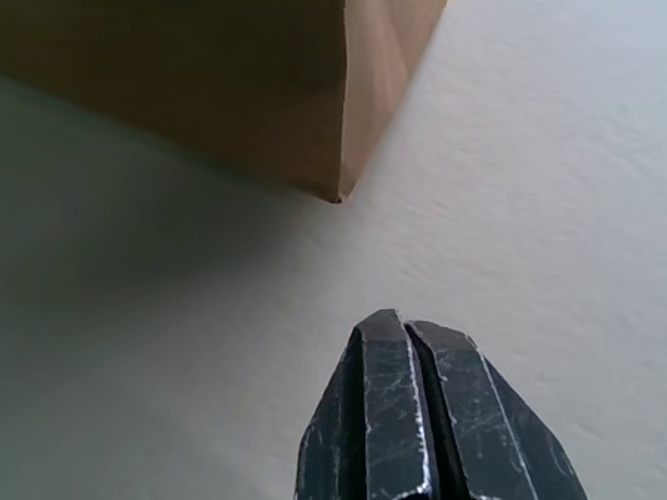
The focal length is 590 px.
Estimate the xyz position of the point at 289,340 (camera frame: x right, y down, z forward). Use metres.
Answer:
(-0.011, 0.023, 0.144)

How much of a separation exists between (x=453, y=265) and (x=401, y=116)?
4.9cm

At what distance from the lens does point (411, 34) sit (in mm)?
161

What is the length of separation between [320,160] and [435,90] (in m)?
0.051

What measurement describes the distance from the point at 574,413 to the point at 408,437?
3.09 inches

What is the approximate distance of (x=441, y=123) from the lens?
16.6 cm

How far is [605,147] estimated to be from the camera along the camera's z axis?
0.158 metres

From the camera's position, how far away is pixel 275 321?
147 millimetres

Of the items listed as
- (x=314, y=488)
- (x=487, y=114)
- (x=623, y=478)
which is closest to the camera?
(x=314, y=488)

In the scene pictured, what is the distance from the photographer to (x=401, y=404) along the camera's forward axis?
6.7 cm

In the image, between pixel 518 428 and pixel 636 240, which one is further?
pixel 636 240

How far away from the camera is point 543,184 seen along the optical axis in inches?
6.06

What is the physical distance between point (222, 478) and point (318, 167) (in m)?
0.077

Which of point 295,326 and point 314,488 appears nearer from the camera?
point 314,488

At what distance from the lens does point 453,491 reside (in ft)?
0.194

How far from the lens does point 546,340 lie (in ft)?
0.436

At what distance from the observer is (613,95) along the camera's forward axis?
0.167m

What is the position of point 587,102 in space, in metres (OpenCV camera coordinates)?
(0.074, -0.042, 0.166)

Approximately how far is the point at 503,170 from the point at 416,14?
49 millimetres

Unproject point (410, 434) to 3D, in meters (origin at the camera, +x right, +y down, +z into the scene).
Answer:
(0.008, 0.020, 0.063)

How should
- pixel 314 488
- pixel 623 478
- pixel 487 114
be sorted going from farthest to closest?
pixel 487 114 → pixel 623 478 → pixel 314 488

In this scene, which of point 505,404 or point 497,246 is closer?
point 505,404
